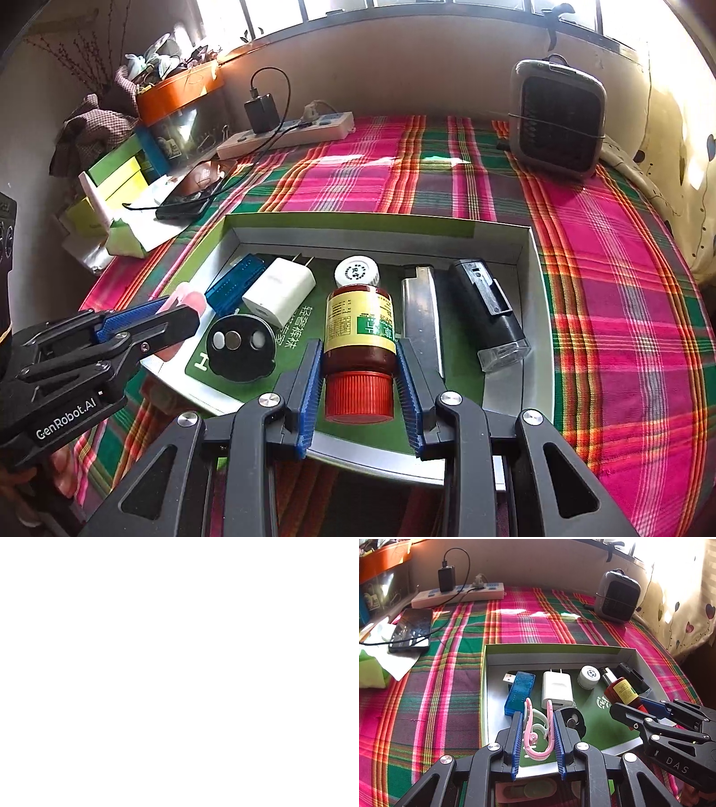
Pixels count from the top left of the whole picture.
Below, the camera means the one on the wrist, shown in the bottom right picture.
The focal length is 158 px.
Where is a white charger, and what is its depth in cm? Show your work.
Location: (557, 689)
Edges: (541, 689), (571, 687)
Size in the image = √((571 − 541)² + (689 − 687)²) = 30 px
True size ≈ 3.4 cm
Distance from the camera = focal length × true size ÷ size in the image = 158 × 3.4 ÷ 30 = 17.9 cm
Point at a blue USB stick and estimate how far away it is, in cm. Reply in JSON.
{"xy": [520, 696], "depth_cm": 15.9}
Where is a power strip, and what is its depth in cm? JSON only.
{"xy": [459, 595], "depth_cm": 31.6}
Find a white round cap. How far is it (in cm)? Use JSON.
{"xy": [588, 676], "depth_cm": 18.9}
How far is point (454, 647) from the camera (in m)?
0.214
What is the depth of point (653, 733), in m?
0.093
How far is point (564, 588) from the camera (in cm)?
48.6
